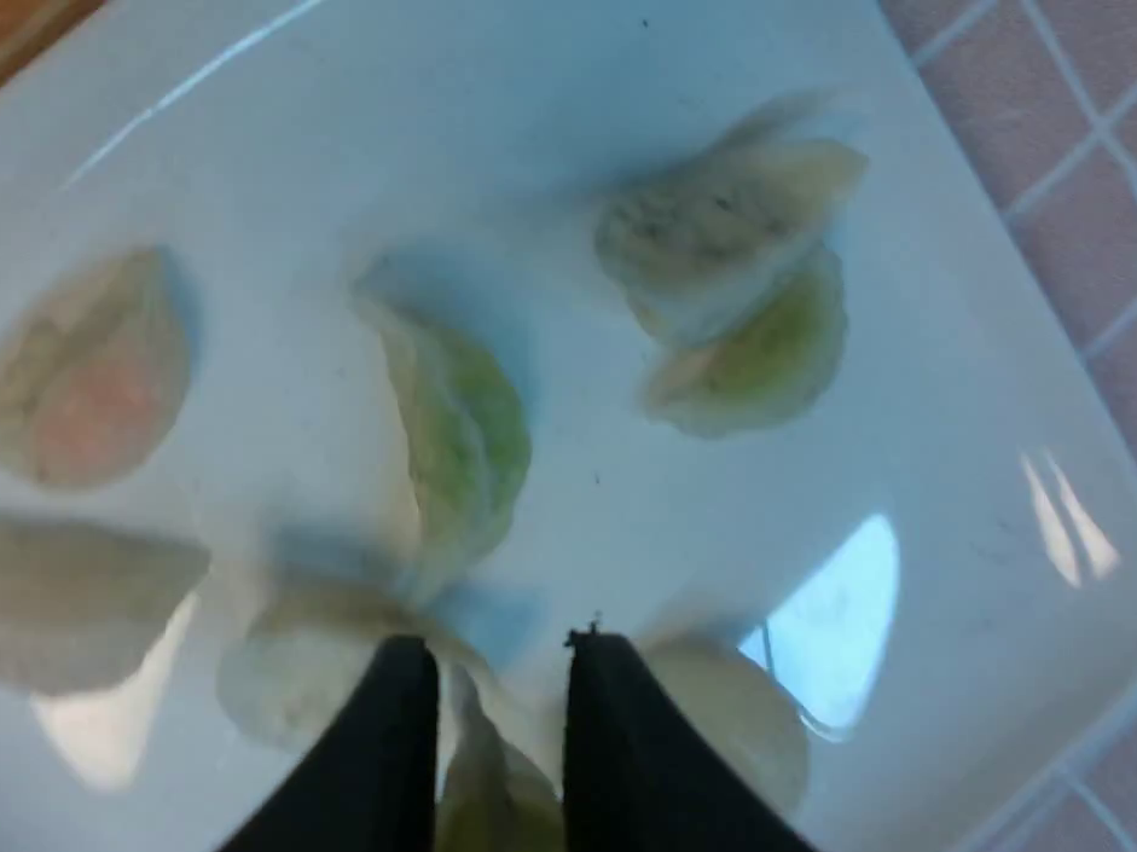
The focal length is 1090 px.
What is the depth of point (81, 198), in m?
0.180
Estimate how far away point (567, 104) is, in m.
0.199
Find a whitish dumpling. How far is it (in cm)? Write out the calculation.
Location: (64, 412)
Endpoints: (5, 468), (172, 301)
Size in pixels = sqrt((172 - 5)^2 + (468 - 301)^2) = 236 px
True size ≈ 4.0 cm
Depth = focal length * true size / size in pixels = 1090 * 4.0 / 236 = 18.5 cm
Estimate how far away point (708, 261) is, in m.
0.206
